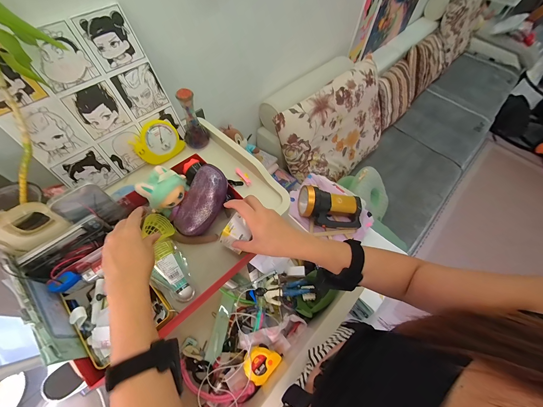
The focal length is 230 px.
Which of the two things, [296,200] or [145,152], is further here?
[296,200]

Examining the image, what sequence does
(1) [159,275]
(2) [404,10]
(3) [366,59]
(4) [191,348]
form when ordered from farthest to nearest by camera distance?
(2) [404,10] → (3) [366,59] → (4) [191,348] → (1) [159,275]

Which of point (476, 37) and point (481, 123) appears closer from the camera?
point (481, 123)

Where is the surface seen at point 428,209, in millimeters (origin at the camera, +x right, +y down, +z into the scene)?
(835, 33, 1230)

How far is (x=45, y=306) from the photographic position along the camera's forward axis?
0.352 meters

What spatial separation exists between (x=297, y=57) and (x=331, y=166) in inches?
21.23

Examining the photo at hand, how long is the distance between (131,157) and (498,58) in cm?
242.5

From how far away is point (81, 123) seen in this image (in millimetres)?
479

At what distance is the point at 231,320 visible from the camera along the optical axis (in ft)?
1.923

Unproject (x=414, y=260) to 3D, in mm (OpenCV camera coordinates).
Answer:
(233, 92, 377)

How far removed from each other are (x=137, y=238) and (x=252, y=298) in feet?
1.209

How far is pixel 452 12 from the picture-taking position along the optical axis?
1381 millimetres

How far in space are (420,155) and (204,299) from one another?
4.676ft

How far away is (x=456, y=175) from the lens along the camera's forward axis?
51.49 inches

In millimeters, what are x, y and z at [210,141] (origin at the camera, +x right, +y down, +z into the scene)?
(-171, -174, 648)

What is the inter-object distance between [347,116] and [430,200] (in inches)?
26.60

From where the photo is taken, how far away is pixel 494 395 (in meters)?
0.163

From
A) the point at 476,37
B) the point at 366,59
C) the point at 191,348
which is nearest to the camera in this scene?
the point at 191,348

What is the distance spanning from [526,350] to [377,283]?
22.2 cm

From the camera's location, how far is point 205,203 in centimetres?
44.3

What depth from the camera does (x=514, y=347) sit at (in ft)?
0.573

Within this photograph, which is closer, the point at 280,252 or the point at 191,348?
the point at 280,252

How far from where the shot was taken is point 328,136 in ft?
3.314
